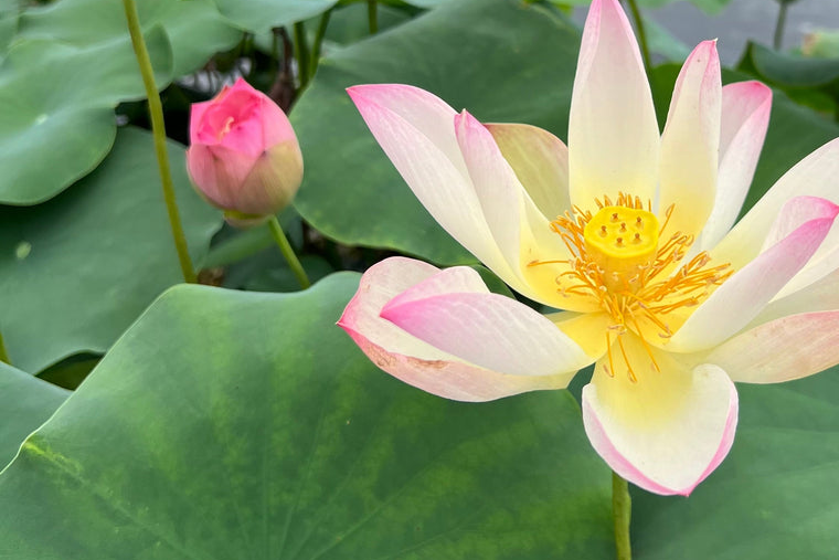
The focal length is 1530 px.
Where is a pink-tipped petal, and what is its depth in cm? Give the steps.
Position in the image: (439, 318)
Endpoints: (351, 300), (575, 370)
Apparent span = sqrt((575 - 351)^2 + (370 - 300)^2) = 235 px
Actual span: about 8.6 cm
Depth = focal length * actual span / apparent span = 1530 * 8.6 / 235 = 56.0 cm
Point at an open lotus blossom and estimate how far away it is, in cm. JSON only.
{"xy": [638, 254], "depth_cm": 61.4}
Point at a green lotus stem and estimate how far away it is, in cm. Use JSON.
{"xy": [151, 94], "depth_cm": 75.2}
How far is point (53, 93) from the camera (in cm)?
93.1
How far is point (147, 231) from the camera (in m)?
0.834
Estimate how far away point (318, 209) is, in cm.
81.1
